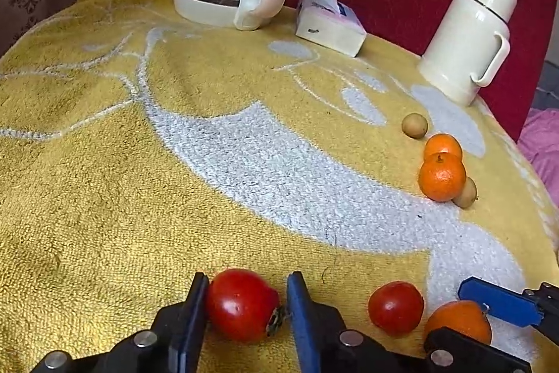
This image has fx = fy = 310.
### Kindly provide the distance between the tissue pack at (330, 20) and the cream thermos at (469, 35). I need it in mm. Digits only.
247

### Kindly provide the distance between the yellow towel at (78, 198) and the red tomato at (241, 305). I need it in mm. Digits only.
99

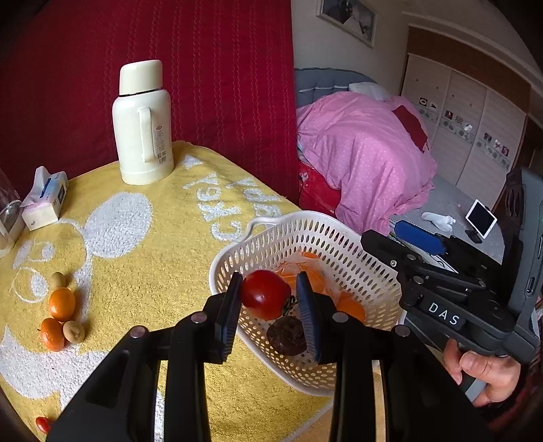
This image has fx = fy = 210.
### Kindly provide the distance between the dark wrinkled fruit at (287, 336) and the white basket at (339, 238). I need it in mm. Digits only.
126

